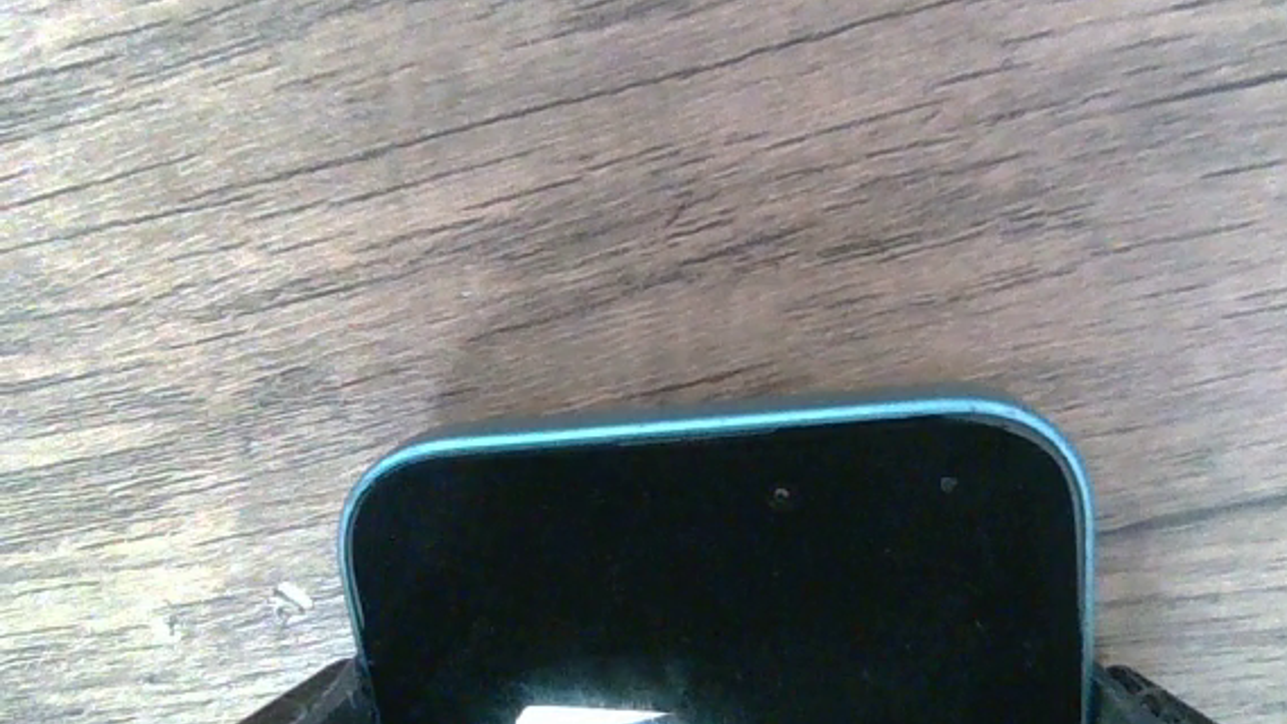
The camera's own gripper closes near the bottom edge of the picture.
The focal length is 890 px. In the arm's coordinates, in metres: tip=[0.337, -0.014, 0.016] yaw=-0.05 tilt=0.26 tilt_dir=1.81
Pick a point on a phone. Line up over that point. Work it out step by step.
Phone: pixel (720, 673)
Spot straight below the gripper: (733, 719)
Gap right in the picture ≈ 0.000 m
Gap up in the picture ≈ 0.010 m
Picture right, in the arm's axes = (cos(yaw), sin(yaw)) = (cos(-0.05), sin(-0.05)) = (0.999, -0.050)
Picture up, in the arm's axes = (-sin(yaw), cos(yaw)) = (0.050, 0.999)
Move = gap right × picture right + gap up × picture up = 0.000 × (0.999, -0.050) + 0.010 × (0.050, 0.999) = (0.001, 0.010) m
Goal = tip + move = (0.337, -0.014) + (0.001, 0.010) = (0.338, -0.004) m
Length of the move = √(0.001² + 0.010²) = 0.010 m
Lined up to begin with (within 0.02 m)? 0.010 < 0.02, so yes
